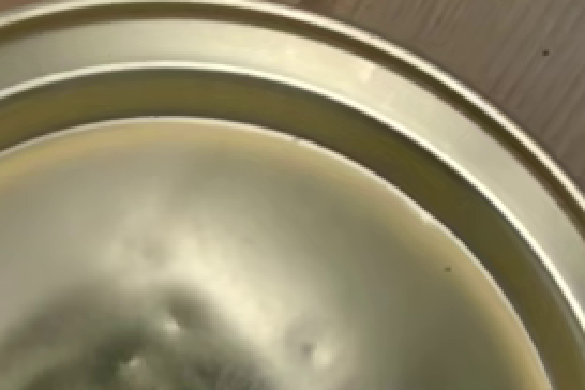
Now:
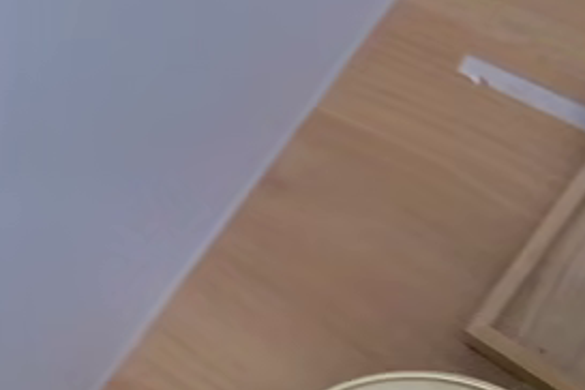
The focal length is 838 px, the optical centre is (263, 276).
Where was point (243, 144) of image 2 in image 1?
out of view
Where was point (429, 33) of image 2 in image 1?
out of view
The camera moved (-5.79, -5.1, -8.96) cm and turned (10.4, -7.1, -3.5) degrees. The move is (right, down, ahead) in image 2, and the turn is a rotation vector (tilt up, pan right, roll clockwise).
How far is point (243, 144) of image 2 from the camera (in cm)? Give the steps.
Same point in image 1: out of view, so can't triangulate
Estimated depth ~ 43.5 cm
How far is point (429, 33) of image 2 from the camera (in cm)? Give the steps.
Same point in image 1: out of view, so can't triangulate
Estimated depth ~ 46.4 cm
